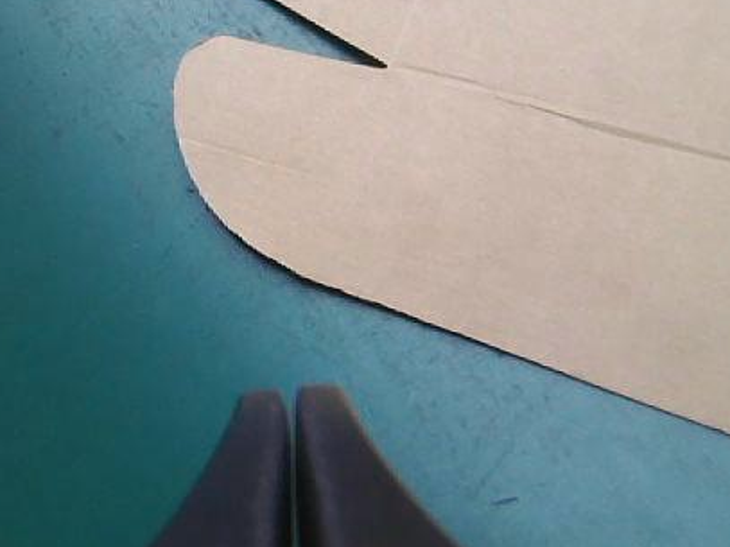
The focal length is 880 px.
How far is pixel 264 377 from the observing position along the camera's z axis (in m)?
0.348

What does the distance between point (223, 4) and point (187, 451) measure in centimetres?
21.0

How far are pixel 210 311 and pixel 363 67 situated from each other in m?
0.127

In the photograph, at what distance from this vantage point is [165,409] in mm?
351

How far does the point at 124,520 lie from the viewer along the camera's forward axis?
339 mm

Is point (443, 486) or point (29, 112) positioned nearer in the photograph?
point (443, 486)

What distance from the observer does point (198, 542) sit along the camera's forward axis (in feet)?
0.265

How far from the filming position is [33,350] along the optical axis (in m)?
0.370

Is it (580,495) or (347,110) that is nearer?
(580,495)

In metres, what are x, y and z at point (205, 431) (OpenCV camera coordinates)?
(-0.062, 0.061, 0.345)

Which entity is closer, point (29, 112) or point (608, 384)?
point (608, 384)

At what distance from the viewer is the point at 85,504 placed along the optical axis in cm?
34.3

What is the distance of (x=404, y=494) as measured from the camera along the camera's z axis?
0.297ft

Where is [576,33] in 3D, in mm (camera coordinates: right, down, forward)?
(87, -100, 374)

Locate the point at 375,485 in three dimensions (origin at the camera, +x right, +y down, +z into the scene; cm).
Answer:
(0.1, 2.1, 9.2)

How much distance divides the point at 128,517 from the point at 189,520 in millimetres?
274

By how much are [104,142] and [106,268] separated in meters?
0.063

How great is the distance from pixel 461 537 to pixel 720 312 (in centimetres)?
11.9

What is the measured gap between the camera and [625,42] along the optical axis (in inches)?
14.50

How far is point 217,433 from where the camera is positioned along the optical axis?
0.344 m

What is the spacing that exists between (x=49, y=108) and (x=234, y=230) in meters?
0.122
